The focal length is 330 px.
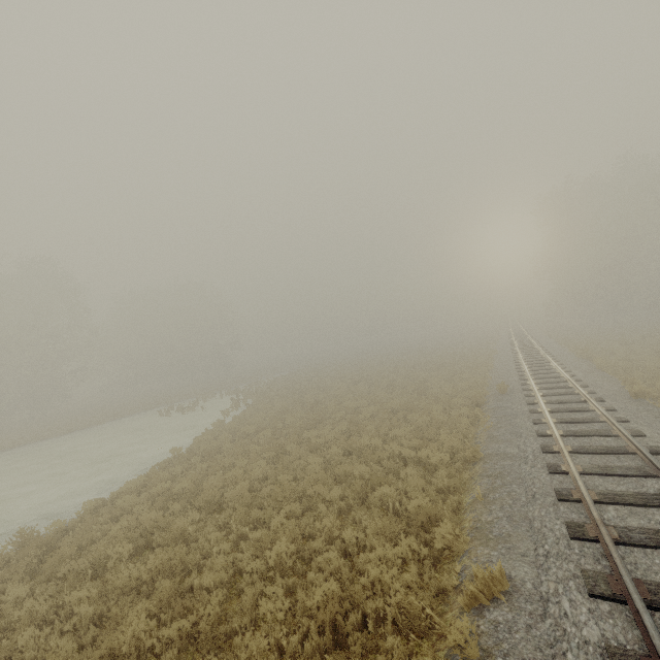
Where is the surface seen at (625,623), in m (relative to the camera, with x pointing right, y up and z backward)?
(3.60, -3.57, -4.02)

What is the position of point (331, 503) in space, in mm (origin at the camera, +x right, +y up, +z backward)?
(42, -4690, -8906)

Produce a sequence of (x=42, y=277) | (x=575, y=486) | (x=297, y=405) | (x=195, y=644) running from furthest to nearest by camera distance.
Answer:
(x=42, y=277) > (x=297, y=405) > (x=575, y=486) > (x=195, y=644)

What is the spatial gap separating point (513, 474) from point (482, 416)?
529cm

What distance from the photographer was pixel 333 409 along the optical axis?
18.5 m

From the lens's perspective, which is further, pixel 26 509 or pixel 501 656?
pixel 26 509

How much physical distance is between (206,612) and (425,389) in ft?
57.5

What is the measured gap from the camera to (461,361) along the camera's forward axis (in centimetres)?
3033

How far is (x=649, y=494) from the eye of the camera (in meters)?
6.30

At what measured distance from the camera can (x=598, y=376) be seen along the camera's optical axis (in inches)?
642

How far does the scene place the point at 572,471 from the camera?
7230 millimetres

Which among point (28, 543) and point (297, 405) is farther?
point (297, 405)

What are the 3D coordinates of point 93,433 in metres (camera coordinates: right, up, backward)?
(-19.41, -8.50, -27.06)

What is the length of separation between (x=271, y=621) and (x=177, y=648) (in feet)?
5.37

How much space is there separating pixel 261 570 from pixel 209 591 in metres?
1.06

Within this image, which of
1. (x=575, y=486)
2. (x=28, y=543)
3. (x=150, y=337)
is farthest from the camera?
(x=150, y=337)

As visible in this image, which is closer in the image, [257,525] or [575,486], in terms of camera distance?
[575,486]

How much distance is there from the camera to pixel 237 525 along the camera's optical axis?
8352 millimetres

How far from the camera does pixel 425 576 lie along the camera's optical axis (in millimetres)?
5570

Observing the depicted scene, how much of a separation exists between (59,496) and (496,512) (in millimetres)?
17380
